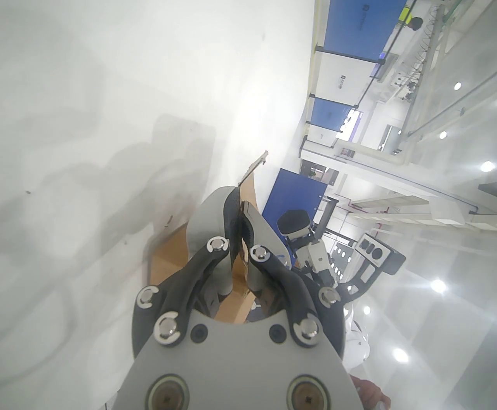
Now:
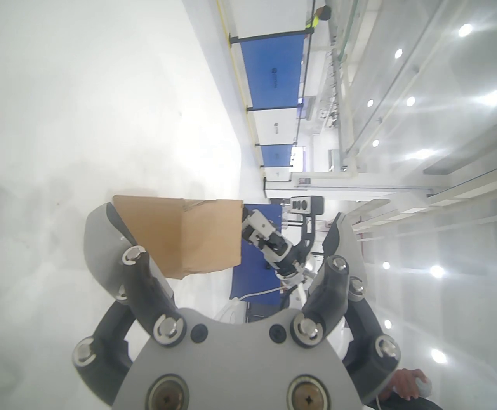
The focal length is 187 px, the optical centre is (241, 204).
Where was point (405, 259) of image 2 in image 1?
[414, 264]
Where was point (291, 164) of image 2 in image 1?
[341, 130]
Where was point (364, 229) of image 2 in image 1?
[386, 221]
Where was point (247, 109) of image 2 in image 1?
[316, 48]
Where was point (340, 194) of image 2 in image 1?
[379, 179]
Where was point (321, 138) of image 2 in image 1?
[385, 107]
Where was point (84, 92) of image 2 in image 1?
out of view
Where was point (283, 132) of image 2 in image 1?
[347, 88]
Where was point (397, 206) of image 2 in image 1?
[432, 211]
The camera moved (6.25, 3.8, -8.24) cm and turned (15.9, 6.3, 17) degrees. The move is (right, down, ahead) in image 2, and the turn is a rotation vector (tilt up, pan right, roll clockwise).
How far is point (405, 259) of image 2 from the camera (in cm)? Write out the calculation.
Same point in image 1: (414, 264)
Lens distortion: too large to triangulate
Depth ≈ 503.4 cm
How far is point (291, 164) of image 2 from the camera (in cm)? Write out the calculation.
Same point in image 1: (341, 130)
Lens distortion: small
Corrected for the turn = (341, 130) rotated by (-15.9, -6.3, -17) degrees = (294, 167)
Parallax in x = 294 - 291 = 3 px, too small to triangulate
Depth ≈ 545.7 cm
